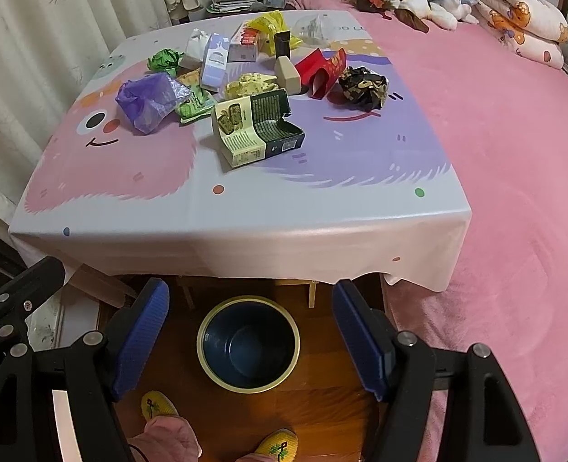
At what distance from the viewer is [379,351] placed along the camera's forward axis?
8.7cm

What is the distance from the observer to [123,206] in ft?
0.989

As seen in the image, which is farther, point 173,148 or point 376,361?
point 173,148

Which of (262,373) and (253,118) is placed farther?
(262,373)

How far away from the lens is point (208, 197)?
11.87 inches

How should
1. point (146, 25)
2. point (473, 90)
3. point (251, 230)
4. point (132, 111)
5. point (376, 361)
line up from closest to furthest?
point (376, 361), point (251, 230), point (132, 111), point (473, 90), point (146, 25)

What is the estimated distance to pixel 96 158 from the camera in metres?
0.346

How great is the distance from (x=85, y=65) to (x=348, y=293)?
2.681 ft

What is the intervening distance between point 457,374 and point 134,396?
975mm

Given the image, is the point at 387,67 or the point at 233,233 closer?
the point at 233,233

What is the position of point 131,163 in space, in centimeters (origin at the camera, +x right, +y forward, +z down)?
(-20.7, 33.4, -9.0)

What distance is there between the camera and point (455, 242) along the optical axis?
310 mm

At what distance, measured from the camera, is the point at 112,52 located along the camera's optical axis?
553 millimetres

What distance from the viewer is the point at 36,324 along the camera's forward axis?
0.501 metres

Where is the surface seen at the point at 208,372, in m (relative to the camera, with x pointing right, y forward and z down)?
(-0.163, 0.568, 0.328)

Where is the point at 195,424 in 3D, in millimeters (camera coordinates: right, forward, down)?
(-250, 685, 608)

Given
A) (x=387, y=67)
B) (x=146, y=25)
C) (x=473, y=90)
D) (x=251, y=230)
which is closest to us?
(x=251, y=230)

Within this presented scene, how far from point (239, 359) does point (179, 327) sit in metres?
0.233

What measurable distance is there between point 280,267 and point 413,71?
0.710m

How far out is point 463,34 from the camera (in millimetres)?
871

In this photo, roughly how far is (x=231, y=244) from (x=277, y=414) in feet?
2.232

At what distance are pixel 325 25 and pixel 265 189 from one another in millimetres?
412

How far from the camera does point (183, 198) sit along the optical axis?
302 millimetres
